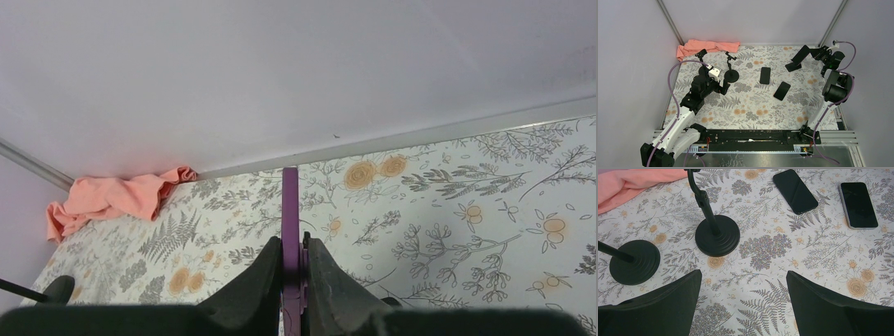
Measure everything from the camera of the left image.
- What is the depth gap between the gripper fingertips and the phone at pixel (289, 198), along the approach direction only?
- about 0.020 m
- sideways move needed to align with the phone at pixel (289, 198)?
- 0.003 m to the left
